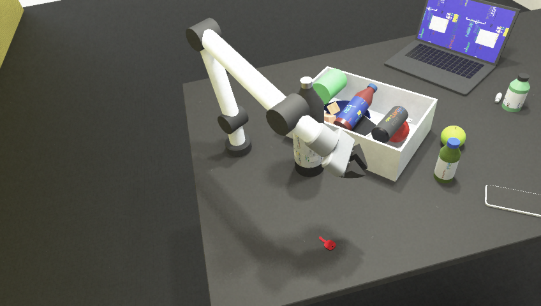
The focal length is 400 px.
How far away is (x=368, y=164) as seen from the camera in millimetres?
1159

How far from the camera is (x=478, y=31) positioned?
1462 millimetres

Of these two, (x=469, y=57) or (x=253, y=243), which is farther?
(x=469, y=57)

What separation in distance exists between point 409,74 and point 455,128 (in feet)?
1.26

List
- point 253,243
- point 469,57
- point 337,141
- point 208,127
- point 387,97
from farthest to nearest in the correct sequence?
point 469,57
point 208,127
point 387,97
point 253,243
point 337,141

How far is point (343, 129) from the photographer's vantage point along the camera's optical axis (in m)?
1.14

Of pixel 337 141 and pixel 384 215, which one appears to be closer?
pixel 337 141

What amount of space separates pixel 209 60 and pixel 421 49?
0.94 m

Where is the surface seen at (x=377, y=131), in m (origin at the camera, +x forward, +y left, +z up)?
(1.098, -0.294, 0.060)

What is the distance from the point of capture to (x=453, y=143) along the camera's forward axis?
1.03m

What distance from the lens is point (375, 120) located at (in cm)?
132.6

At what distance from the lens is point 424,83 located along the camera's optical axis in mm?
1447

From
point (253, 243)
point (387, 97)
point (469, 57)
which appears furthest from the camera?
point (469, 57)

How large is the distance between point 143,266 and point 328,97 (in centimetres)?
143.4

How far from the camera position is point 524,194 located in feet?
3.45

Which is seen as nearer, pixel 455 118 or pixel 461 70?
pixel 455 118

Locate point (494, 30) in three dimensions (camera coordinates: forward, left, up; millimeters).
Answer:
(1423, -798, 437)

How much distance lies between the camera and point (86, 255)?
218.6 centimetres

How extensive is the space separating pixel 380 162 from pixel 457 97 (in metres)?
0.47

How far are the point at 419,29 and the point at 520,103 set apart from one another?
52.6cm

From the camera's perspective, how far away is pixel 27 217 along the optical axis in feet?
7.94

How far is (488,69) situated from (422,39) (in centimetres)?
28.9

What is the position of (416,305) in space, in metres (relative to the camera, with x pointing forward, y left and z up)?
(1.819, -0.663, -0.695)
